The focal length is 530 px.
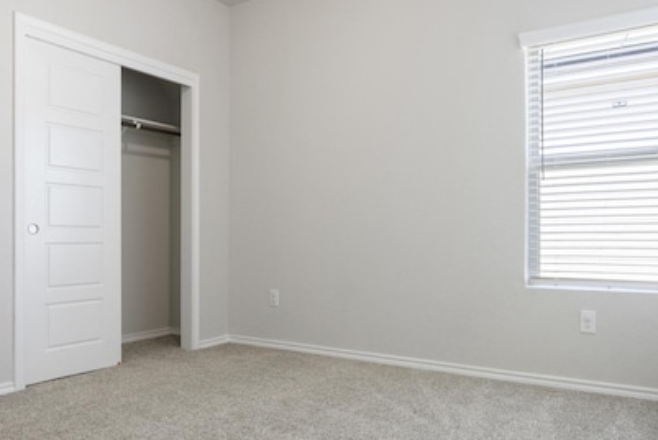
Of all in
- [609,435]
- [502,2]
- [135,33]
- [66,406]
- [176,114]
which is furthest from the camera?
[176,114]

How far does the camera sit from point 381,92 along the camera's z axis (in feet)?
12.0

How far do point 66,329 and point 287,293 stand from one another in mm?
1498

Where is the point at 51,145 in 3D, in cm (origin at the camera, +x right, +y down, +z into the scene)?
(-166, -44, 333)

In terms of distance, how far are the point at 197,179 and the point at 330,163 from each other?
1.08 meters

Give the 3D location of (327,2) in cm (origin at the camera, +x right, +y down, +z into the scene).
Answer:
(0, -159, 397)

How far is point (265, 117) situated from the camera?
427 centimetres

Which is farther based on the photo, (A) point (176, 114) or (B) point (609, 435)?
(A) point (176, 114)

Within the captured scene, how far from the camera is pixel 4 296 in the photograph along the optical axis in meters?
3.06

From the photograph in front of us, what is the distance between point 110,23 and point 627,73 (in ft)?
10.6

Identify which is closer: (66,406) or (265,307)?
(66,406)

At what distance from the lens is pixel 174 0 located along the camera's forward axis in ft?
13.5

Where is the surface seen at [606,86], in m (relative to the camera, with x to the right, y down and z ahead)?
(1.55, -0.75, 2.92)

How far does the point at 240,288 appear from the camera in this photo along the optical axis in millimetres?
4350

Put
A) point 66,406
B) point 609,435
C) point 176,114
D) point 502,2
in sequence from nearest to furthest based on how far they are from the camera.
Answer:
point 609,435
point 66,406
point 502,2
point 176,114

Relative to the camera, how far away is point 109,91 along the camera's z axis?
367 cm

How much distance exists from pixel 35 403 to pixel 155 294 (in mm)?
1932

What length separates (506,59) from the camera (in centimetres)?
317

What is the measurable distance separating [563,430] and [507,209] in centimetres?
133

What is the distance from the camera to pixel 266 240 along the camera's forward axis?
4.22m

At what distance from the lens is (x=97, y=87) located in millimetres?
3593

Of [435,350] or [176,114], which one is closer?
[435,350]

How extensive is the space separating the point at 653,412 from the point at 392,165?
6.80 feet
